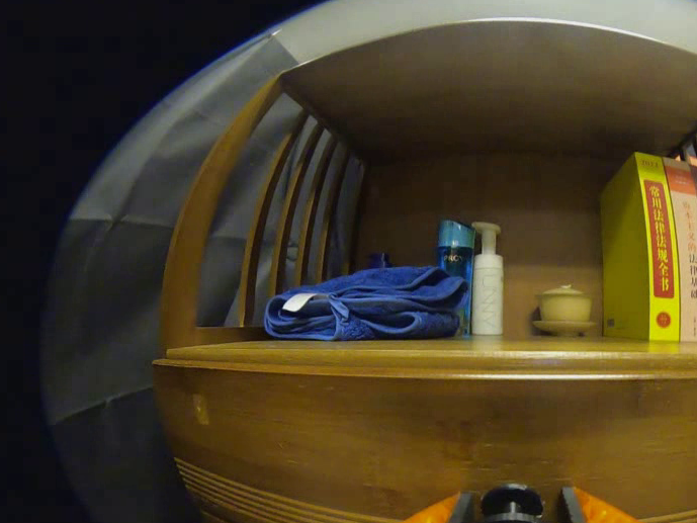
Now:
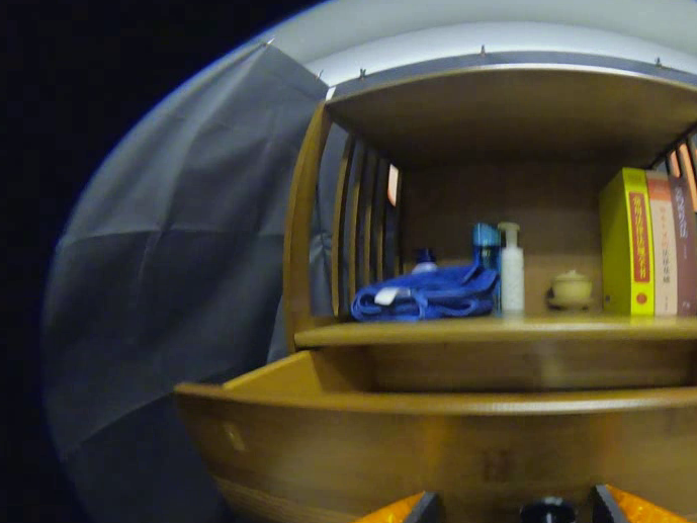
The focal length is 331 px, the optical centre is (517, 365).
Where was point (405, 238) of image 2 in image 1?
[359, 244]
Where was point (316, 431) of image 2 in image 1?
moved
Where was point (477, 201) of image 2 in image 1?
[453, 200]
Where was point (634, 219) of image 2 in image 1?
[652, 213]
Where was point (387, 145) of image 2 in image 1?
[349, 126]
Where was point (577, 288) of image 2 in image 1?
[571, 306]
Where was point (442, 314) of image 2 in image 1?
[372, 330]
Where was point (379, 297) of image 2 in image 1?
[289, 304]
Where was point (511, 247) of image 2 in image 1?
[487, 253]
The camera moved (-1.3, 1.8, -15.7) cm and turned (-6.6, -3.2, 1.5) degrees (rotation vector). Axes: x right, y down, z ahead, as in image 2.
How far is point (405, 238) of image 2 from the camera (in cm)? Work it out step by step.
Same point in image 1: (359, 244)
Lens distortion: too large to triangulate
Depth ≈ 63.5 cm
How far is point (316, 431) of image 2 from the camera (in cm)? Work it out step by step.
Same point in image 1: it moved, so can't triangulate
Depth ≈ 14.5 cm
